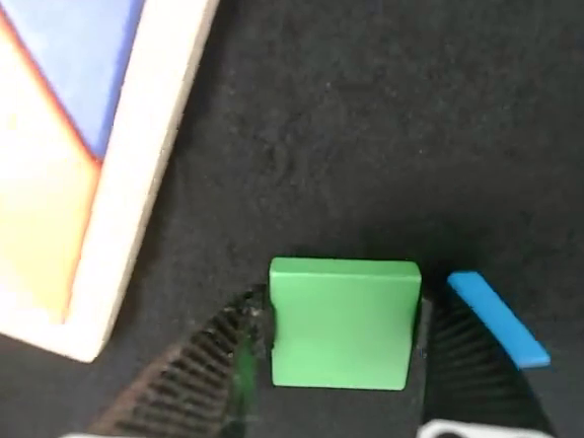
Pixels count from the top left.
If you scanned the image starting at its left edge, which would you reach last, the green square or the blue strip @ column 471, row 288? the blue strip
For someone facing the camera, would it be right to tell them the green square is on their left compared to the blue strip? no
